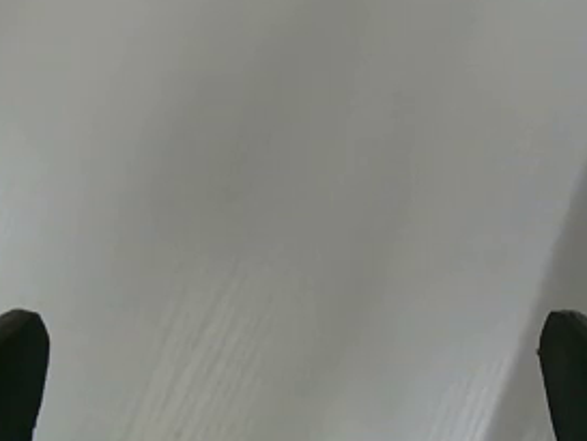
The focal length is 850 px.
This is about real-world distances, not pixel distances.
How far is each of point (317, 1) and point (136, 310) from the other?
173mm

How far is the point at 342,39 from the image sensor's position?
40.8 centimetres

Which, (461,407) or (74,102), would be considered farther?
(74,102)

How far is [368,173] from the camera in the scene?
39.8 cm

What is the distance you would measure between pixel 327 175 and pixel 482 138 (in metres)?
0.075

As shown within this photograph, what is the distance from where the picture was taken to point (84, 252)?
40.6 cm

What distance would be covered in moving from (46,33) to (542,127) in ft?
0.813

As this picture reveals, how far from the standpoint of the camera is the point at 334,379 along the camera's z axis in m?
0.387

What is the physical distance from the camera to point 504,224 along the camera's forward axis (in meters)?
0.389

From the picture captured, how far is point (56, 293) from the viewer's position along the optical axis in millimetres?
405

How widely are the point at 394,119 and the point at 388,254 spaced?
0.212 ft

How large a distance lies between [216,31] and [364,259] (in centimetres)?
13.4

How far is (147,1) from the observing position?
42.0 centimetres

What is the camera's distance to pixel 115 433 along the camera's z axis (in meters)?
0.393

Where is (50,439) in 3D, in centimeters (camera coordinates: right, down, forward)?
(-11.3, 10.2, 39.5)

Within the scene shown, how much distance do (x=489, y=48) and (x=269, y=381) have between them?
0.189 metres

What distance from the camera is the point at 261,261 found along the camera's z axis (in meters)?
0.397

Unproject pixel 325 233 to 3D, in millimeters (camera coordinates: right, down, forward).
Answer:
(15, 6, 396)

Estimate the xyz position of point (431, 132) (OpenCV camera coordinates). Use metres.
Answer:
(0.065, -0.042, 0.398)
